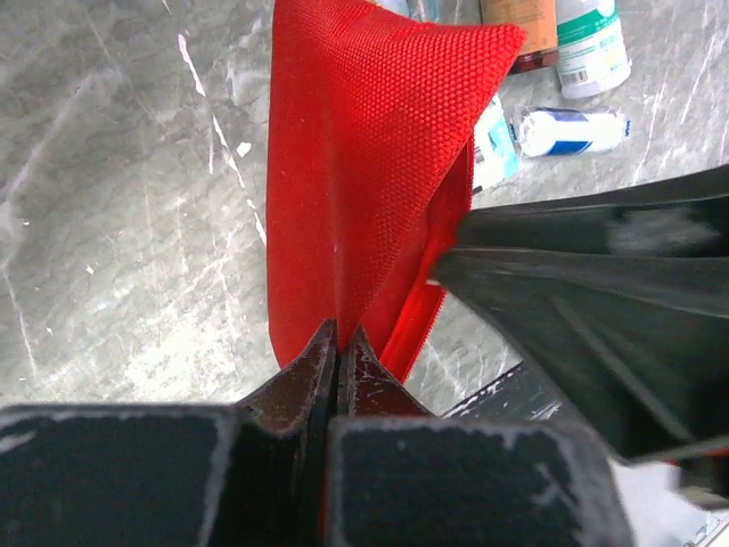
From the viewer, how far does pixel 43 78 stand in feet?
0.68

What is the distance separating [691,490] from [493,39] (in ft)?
0.40

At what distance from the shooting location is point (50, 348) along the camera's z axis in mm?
236

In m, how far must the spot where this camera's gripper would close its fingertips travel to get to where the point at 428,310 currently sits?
0.04

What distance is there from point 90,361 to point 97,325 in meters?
0.02

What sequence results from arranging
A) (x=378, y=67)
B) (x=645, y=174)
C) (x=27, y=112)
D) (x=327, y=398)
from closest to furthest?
(x=327, y=398) < (x=378, y=67) < (x=27, y=112) < (x=645, y=174)

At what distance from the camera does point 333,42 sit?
0.12m

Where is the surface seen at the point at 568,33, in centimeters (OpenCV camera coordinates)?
(13.9, -16.5, 29.9)

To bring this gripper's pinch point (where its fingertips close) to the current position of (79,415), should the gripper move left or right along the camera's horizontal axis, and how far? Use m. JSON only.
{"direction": "left", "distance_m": 0.024}

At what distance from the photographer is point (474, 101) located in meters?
0.10

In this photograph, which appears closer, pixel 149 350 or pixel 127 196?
pixel 127 196

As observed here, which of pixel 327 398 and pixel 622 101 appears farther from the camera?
pixel 622 101

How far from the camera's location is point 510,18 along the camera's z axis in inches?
10.65

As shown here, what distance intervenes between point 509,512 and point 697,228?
0.393 ft

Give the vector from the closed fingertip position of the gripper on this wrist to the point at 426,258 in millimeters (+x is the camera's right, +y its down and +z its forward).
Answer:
(22, -25, 14)

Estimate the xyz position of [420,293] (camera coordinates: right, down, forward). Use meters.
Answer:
(0.022, 0.006, 0.170)

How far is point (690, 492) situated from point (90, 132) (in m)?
0.28

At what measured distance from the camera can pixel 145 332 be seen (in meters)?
0.26

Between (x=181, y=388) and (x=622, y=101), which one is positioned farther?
(x=622, y=101)

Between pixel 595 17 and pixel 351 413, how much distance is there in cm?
32.6

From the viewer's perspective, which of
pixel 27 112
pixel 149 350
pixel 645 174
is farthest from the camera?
pixel 645 174

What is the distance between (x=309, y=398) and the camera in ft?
0.27

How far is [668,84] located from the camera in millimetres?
400

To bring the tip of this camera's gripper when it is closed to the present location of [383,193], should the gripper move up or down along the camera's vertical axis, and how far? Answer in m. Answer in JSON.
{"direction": "up", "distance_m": 0.040}

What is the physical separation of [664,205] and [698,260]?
0.077 ft

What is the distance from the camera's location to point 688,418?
10.9cm

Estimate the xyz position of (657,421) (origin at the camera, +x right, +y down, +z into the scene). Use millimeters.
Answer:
(78, 38, 117)
